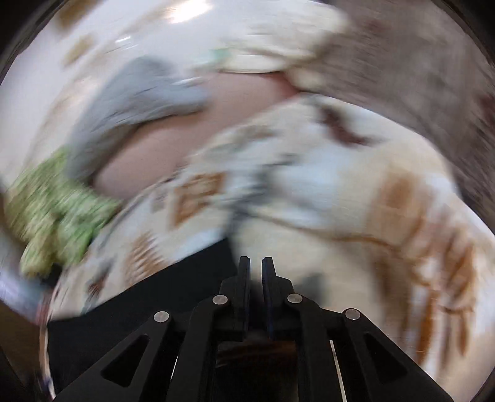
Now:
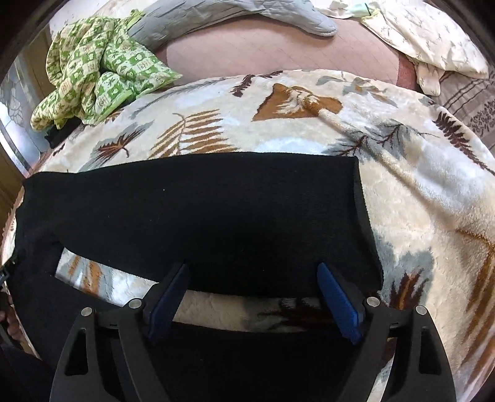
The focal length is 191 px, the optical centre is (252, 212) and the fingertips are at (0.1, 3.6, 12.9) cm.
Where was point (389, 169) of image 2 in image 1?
[266, 219]
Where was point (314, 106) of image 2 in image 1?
[204, 196]
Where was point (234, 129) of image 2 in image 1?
[163, 245]
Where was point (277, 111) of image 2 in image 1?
[184, 214]
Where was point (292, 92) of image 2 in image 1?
[189, 189]
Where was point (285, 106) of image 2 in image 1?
[188, 206]
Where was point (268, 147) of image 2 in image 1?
[184, 250]
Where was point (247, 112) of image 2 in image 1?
[168, 224]
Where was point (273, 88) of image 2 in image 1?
[177, 191]
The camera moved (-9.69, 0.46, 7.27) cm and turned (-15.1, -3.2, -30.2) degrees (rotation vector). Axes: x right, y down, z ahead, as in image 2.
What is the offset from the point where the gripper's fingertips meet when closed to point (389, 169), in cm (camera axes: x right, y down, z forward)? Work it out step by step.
Match in image 1: (266, 219)
Lens distortion: too large to triangulate
Depth ≈ 14.8 cm
Right of the camera ≈ 13.5 cm
Down from the camera ≈ -4.3 cm
Offset = (right, down, depth) - fingertips = (13.5, -4.3, 14.8) - (0.1, 3.6, 12.9) = (13.4, -7.9, 1.9) cm
Would closing now pinch that exact spot? no
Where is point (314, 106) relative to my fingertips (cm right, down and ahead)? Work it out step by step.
Match in image 1: (204, 196)
Lens distortion: too large to triangulate
Depth ≈ 20.7 cm
Right of the camera ≈ 8.0 cm
Down from the camera ≈ -13.6 cm
Offset = (right, down, depth) - fingertips = (8.0, -13.6, 20.7) - (0.1, 3.6, 12.9) = (7.9, -17.2, 7.8) cm
Would closing now pinch that exact spot? no
